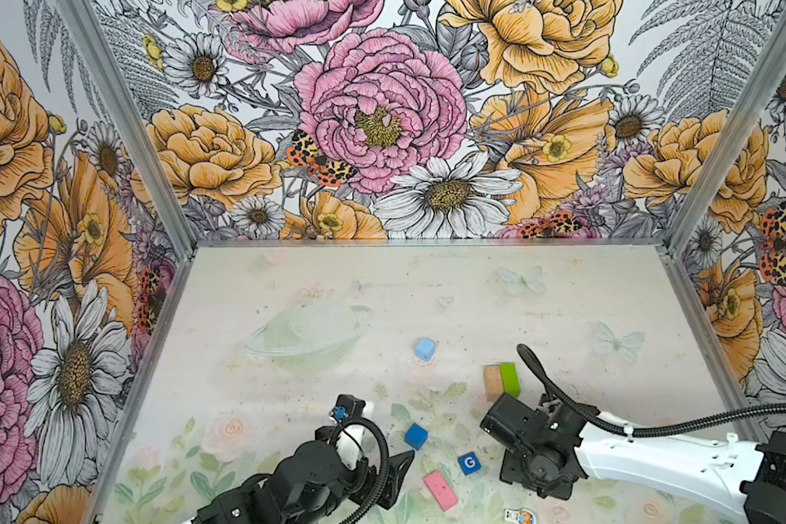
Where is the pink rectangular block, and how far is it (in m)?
(437, 485), 0.860 m
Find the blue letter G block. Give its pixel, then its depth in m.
(469, 462), 0.884 m
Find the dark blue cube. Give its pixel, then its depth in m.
(415, 436), 0.910 m
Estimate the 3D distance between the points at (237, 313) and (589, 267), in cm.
80.9
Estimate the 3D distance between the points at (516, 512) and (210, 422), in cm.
56.1
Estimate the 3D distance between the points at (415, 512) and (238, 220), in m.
0.781
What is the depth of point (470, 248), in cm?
125.4
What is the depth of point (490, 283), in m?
1.177
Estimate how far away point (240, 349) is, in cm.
105.1
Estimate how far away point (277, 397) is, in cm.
98.6
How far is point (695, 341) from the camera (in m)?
1.074
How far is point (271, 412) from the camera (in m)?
0.958
